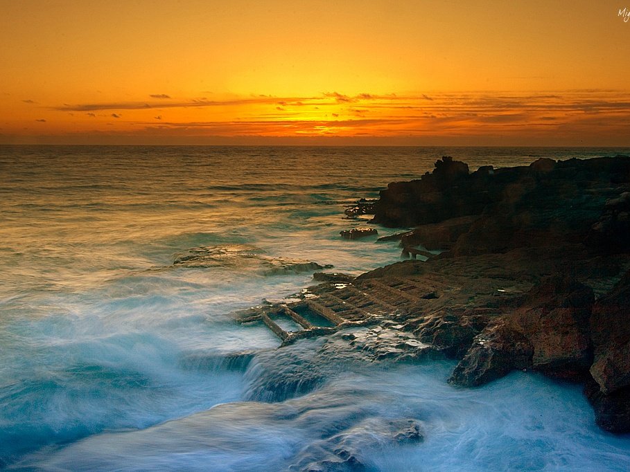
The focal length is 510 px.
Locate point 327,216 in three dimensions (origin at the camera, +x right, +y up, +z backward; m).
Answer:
(0.60, 0.92, -24.68)

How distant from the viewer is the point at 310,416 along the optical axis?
17.8 feet

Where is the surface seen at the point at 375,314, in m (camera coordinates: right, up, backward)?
(0.93, -1.21, -7.88)

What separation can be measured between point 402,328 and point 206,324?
3598 mm

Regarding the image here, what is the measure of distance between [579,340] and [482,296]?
2.32 meters

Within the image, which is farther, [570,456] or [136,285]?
[136,285]

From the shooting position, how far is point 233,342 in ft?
26.0

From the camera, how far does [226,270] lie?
12.5 meters

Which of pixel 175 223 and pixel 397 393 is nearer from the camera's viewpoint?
pixel 397 393

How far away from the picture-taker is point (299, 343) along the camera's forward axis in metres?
7.24

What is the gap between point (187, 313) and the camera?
31.2 ft

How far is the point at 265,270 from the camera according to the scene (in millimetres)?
12170

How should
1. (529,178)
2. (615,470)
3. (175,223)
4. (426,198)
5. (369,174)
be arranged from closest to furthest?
(615,470)
(529,178)
(426,198)
(175,223)
(369,174)

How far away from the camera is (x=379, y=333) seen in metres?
7.17

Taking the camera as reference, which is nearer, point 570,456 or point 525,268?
point 570,456

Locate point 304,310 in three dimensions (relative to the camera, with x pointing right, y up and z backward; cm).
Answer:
(-18, -130, -896)

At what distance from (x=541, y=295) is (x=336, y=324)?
119 inches

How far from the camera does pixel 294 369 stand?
6459mm

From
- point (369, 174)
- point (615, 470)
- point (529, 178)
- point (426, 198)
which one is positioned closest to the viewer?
point (615, 470)

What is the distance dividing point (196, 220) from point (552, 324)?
21069 millimetres

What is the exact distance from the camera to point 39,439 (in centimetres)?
575

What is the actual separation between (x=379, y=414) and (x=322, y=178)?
165ft

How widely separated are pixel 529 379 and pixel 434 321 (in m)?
1.53
